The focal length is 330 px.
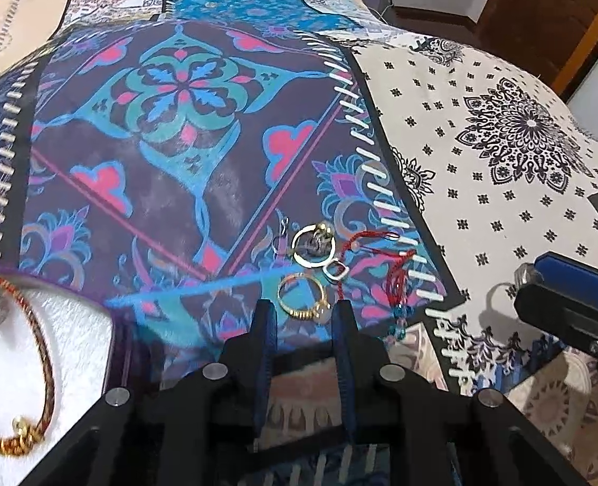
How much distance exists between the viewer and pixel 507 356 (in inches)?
4.75

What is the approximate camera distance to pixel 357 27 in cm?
36.5

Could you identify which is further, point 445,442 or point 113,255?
point 113,255

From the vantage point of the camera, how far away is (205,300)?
0.402 ft

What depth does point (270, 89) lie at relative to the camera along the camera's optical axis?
0.157 metres

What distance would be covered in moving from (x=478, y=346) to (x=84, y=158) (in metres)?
0.209

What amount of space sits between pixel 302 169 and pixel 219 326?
8.1 centimetres

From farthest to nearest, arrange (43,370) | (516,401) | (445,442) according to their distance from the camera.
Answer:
(516,401) → (43,370) → (445,442)

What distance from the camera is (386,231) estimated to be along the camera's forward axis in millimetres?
154

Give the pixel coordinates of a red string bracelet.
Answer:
(391, 274)

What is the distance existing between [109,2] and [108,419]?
0.516m

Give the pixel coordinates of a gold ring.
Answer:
(301, 298)

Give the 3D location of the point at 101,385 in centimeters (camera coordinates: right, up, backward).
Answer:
(-5.8, -4.2, -7.6)

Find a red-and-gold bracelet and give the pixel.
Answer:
[5,364]

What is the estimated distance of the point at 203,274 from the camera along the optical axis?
0.127m

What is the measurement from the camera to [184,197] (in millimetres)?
136

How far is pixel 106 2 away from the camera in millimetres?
307

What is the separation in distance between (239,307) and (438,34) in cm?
196.4

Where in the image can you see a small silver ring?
(337, 270)

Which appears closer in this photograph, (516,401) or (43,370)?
(43,370)

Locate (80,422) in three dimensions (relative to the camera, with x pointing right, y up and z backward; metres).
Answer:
(-0.051, -0.042, -0.054)
